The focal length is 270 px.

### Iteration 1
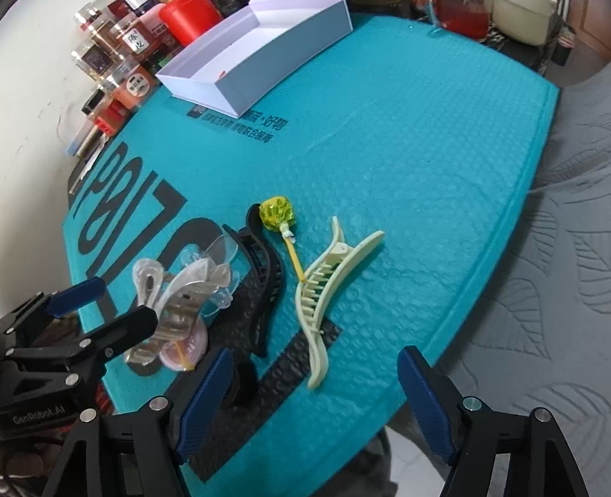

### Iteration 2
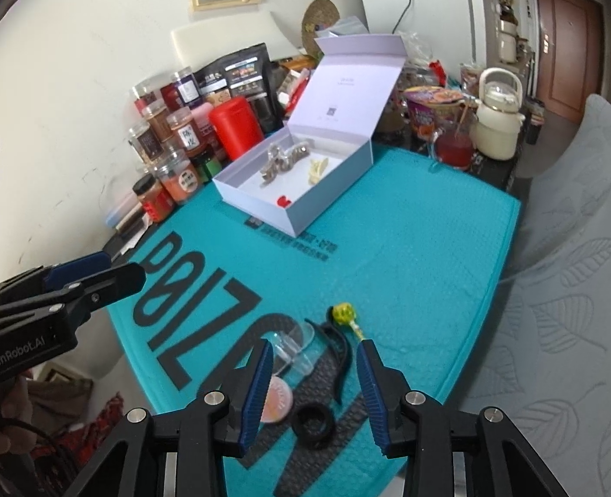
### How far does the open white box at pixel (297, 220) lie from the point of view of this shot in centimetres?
40.9 centimetres

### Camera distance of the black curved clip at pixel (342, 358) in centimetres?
27.1 centimetres

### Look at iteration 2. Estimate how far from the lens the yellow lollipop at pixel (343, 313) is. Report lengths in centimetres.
29.3 centimetres

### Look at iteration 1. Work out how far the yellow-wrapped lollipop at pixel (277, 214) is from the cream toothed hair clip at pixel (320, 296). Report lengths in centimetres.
6.6 centimetres

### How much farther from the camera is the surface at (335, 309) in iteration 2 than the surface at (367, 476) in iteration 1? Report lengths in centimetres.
16.4 centimetres

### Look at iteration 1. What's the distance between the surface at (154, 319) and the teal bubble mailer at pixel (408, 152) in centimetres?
21.5 centimetres

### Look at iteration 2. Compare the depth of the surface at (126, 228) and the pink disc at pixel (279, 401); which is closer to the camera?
the pink disc at pixel (279, 401)

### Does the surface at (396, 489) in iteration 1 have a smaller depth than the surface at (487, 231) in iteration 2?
yes

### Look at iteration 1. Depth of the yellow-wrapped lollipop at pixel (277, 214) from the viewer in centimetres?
18.6 centimetres

